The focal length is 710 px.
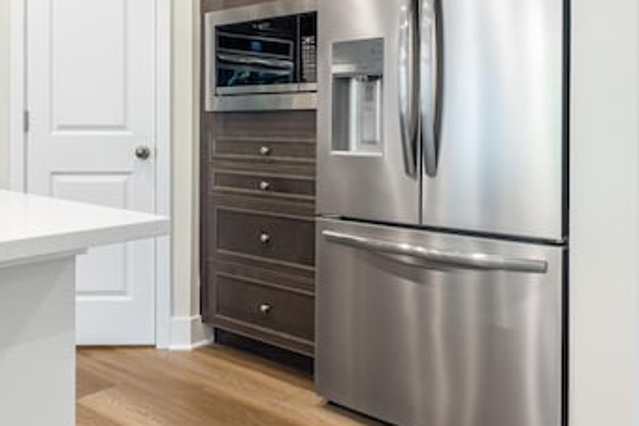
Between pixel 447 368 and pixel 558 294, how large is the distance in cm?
46

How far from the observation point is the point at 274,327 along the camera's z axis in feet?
10.4

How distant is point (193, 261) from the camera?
11.4 ft

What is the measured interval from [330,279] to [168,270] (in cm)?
104

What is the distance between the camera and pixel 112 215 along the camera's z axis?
4.46 feet

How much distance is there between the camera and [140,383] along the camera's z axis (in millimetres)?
2985

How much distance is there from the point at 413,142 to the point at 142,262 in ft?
5.37

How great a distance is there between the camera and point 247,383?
9.95 ft

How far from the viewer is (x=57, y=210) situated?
1415 millimetres

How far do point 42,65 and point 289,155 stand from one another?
1303 millimetres

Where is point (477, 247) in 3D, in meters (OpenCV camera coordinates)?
(0.49, 0.10, 2.26)

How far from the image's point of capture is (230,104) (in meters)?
3.24

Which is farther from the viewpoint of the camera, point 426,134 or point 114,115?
point 114,115

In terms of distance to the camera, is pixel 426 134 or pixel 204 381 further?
pixel 204 381

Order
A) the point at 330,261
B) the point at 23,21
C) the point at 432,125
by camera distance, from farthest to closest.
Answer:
the point at 23,21, the point at 330,261, the point at 432,125

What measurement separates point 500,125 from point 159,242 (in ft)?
6.05

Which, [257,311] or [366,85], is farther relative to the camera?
[257,311]

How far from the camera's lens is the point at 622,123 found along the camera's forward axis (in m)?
1.93

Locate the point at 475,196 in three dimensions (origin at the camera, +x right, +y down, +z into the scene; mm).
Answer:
(486, -54, 2250)

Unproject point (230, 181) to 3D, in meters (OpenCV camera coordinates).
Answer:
(-0.42, -0.15, 3.32)

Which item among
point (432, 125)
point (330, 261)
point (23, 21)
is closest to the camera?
point (432, 125)

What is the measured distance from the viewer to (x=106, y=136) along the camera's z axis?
3341mm

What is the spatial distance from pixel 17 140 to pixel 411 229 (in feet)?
6.52
